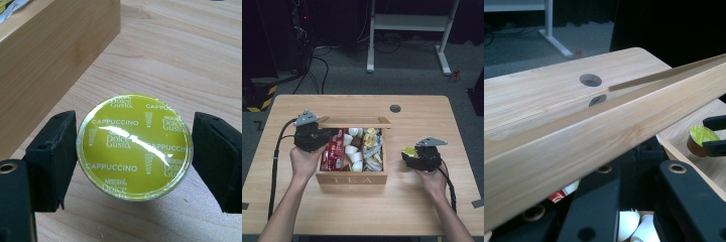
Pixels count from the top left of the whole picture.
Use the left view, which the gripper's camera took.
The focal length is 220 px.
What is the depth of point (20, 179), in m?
0.060
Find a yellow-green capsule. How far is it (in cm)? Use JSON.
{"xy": [133, 146], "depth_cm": 8.5}
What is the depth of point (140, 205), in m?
0.138
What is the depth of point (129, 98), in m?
0.094
